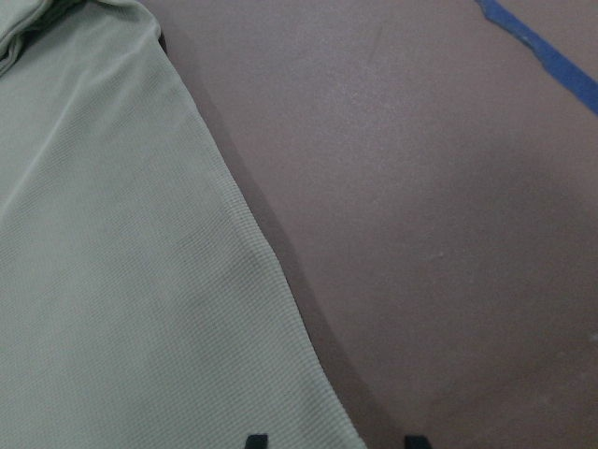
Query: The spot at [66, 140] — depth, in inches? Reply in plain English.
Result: From where the picture was taken, the spot at [66, 140] is about 11.0 inches away.
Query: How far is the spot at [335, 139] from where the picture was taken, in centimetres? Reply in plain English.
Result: The spot at [335, 139] has a depth from the camera of 21.1 centimetres.
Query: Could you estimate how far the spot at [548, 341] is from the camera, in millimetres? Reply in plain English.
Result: The spot at [548, 341] has a depth from the camera of 150 millimetres.
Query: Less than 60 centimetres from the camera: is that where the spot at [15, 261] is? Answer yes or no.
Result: Yes
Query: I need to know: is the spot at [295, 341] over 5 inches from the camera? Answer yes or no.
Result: Yes
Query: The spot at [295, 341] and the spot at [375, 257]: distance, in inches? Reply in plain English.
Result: The straight-line distance between the spot at [295, 341] and the spot at [375, 257] is 1.9 inches.
